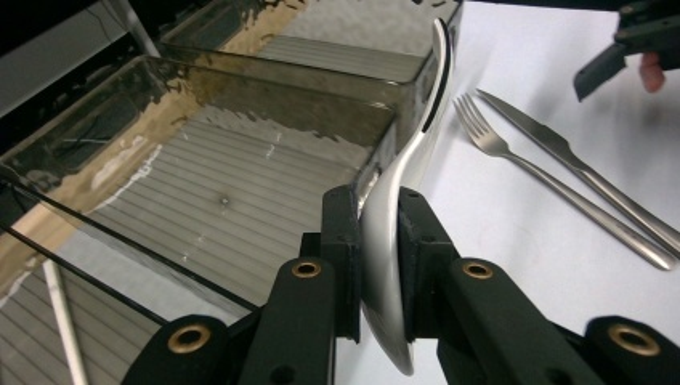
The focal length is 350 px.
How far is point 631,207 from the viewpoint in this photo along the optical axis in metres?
0.246

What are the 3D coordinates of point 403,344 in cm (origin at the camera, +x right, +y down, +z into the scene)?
(1.5, 3.6, 8.4)

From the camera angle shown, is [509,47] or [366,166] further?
[509,47]

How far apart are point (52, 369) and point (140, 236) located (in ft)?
0.339

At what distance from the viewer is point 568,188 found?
26.2cm

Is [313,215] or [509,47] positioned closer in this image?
[313,215]

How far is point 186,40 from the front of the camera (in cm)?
36.2

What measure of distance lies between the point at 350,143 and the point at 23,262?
0.925ft

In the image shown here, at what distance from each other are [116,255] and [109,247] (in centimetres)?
1.2

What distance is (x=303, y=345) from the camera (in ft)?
0.169

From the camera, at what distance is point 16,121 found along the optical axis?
1504mm

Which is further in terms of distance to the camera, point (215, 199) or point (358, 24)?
point (358, 24)

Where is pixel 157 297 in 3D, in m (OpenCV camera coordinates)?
(-0.134, 0.077, 0.255)

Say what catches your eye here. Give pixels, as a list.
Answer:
- spoon (382,225)

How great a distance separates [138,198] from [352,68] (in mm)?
258

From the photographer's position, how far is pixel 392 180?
0.342 ft

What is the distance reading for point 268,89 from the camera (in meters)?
0.278

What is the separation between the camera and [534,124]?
0.305m
